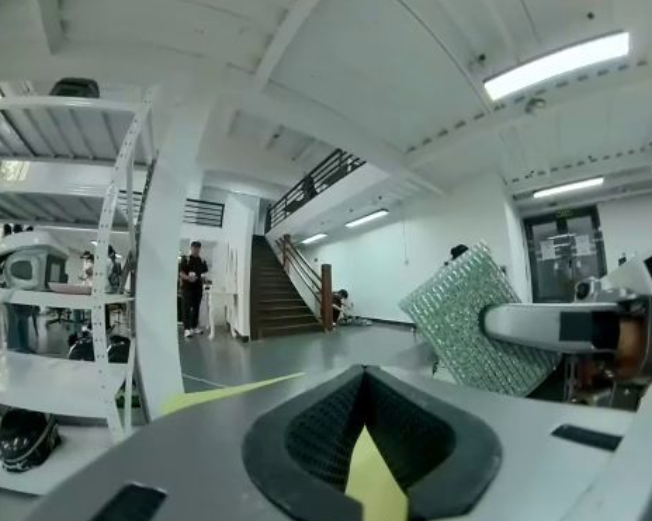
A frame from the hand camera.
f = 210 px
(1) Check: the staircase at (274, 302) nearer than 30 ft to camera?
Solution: yes
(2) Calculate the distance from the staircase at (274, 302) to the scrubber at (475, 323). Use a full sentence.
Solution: A string stretched from the staircase at (274, 302) to the scrubber at (475, 323) would measure 13.8 ft.
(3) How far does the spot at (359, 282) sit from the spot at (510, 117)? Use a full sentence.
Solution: The Euclidean distance from the spot at (510, 117) to the spot at (359, 282) measures 13.5 ft.
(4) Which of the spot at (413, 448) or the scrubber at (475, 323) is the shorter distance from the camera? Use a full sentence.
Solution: Measured from the camera, the closer of the spot at (413, 448) and the scrubber at (475, 323) is the spot at (413, 448).
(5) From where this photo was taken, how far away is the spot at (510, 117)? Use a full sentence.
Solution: From where the picture was taken, the spot at (510, 117) is about 4.6 ft away.
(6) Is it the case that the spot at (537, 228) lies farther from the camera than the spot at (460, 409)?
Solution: yes
